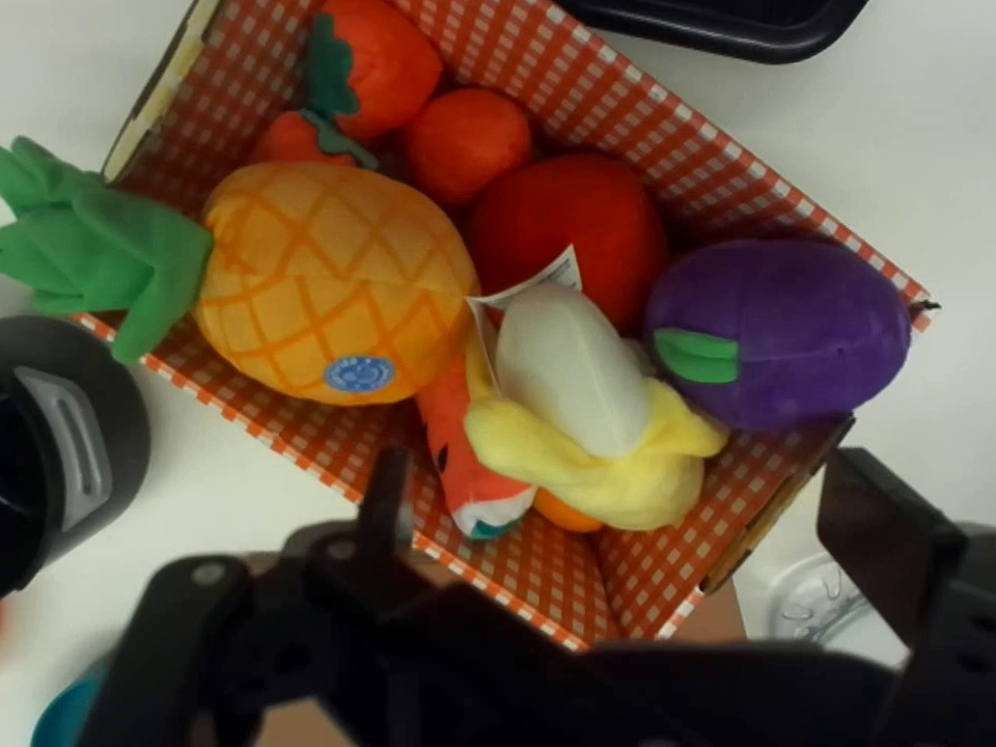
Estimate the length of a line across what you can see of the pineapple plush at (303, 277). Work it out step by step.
Actual span ≈ 14.3 cm
Endpoints: (15, 217), (469, 312)
Apparent span = √((469 − 15)² + (312 − 217)²) = 464 px
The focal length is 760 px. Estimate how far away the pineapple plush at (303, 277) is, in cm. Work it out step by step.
Depth = focal length × actual span ÷ apparent span = 760 × 14.3 ÷ 464 = 23.4 cm
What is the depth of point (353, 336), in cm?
24.4
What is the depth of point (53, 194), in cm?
23.4
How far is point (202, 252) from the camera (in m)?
0.246
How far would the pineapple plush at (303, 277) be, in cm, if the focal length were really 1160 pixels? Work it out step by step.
Depth = focal length × actual span ÷ apparent span = 1160 × 14.3 ÷ 464 = 35.8 cm
